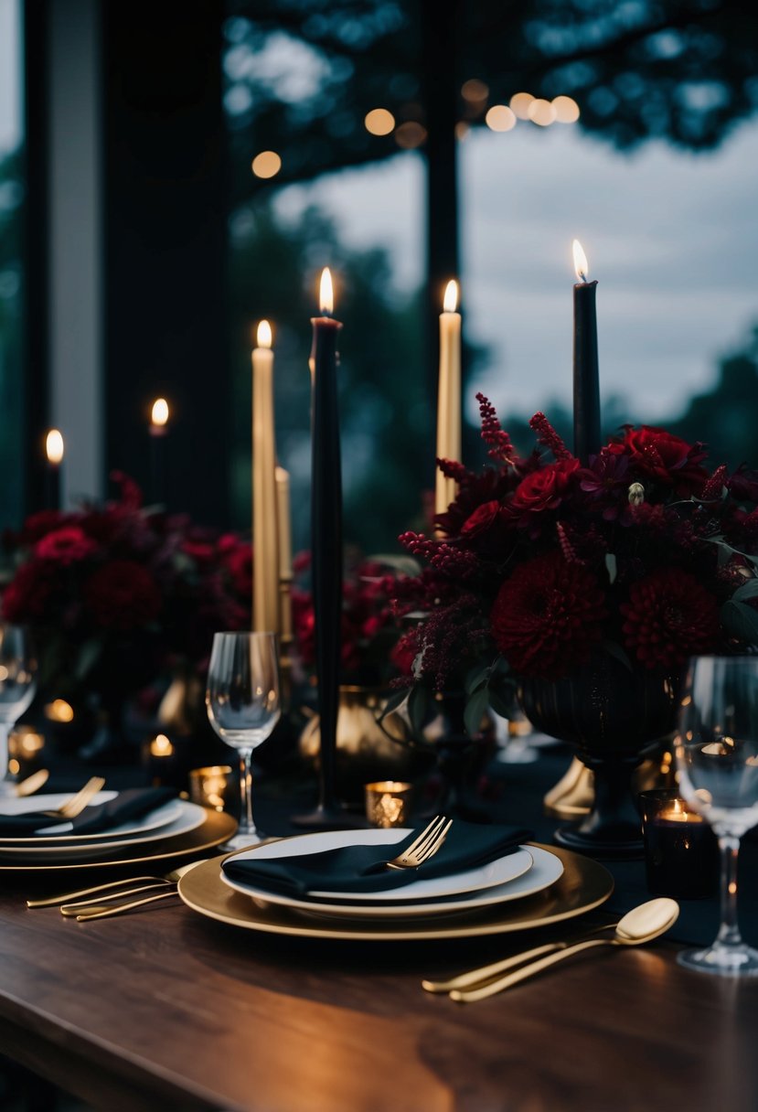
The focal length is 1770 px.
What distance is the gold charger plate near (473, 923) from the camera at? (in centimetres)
around 126.3 cm
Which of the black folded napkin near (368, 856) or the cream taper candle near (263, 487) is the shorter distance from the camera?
the black folded napkin
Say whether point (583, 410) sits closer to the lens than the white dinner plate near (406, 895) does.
no
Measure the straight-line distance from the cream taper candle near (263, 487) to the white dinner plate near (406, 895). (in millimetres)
around 739 mm
